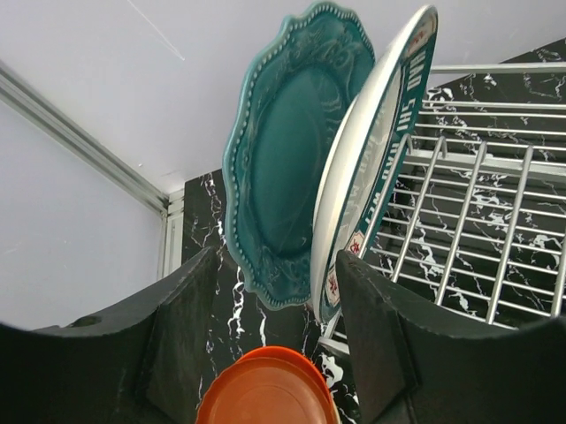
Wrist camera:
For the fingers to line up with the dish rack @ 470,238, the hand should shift 24.6 cm to the right.
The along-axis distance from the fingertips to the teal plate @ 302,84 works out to 12.0 cm.
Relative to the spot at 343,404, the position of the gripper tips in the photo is higher.
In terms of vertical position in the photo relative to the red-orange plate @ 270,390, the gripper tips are further up.
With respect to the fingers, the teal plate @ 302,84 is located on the right.
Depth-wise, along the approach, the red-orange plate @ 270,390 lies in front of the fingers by 2.6 cm.
